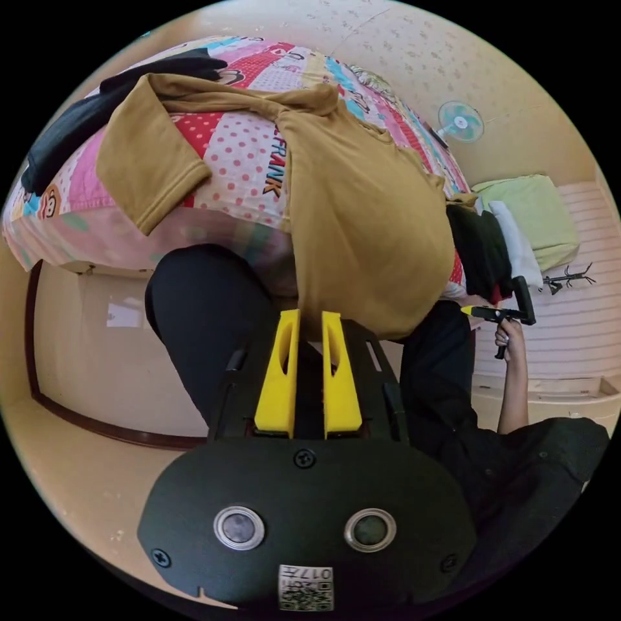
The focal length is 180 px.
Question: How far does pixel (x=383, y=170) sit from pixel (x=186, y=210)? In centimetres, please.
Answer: The distance from pixel (x=186, y=210) to pixel (x=383, y=170) is 33.7 cm.

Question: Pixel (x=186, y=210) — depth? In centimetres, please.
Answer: Looking through the camera, pixel (x=186, y=210) is about 17.6 cm away.

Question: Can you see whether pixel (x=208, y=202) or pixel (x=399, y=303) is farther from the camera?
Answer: Between pixel (x=399, y=303) and pixel (x=208, y=202), the one that lies farther from the camera is pixel (x=399, y=303).

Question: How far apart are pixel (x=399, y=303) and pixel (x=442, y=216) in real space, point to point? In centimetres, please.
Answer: The distance separating pixel (x=399, y=303) and pixel (x=442, y=216) is roughly 27.5 cm.

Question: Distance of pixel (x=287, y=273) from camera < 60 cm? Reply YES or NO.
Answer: YES

